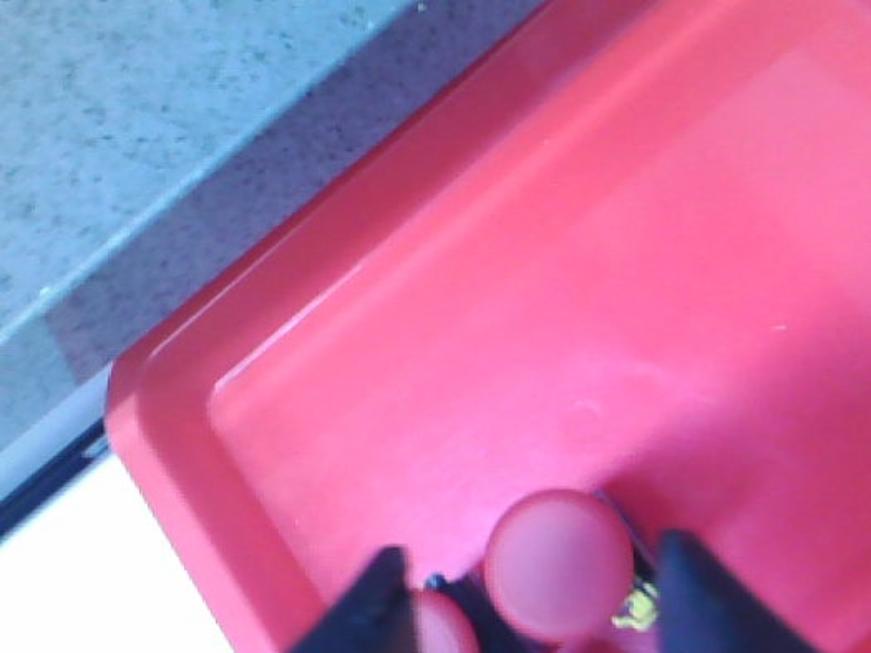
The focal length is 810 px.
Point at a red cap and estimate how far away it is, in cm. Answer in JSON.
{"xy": [558, 562], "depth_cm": 20.3}
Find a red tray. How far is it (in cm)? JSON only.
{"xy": [714, 264], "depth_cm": 28.7}
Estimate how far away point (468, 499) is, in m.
0.291
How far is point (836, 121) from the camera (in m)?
0.287
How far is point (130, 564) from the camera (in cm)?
31.9
